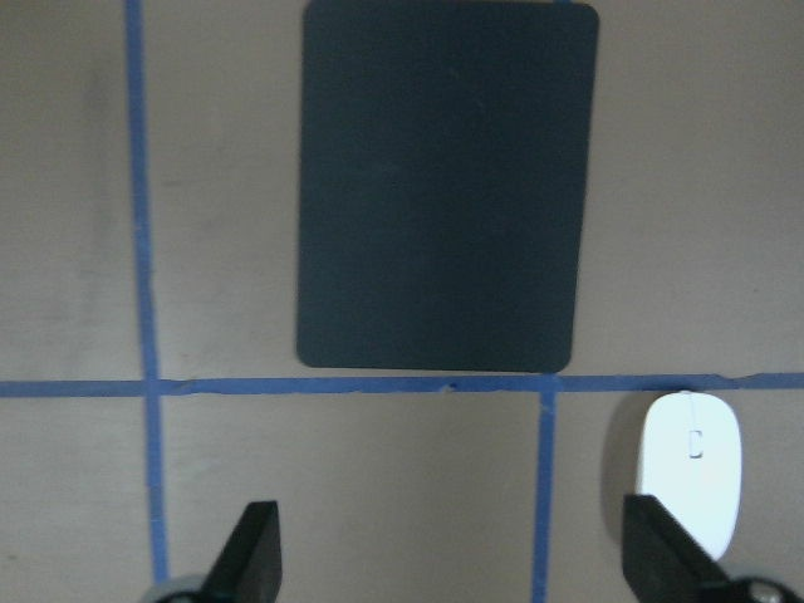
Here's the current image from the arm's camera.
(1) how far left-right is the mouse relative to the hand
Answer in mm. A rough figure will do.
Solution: Just about 154 mm to the right.
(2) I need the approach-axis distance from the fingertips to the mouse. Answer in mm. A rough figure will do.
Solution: About 173 mm along the axis.
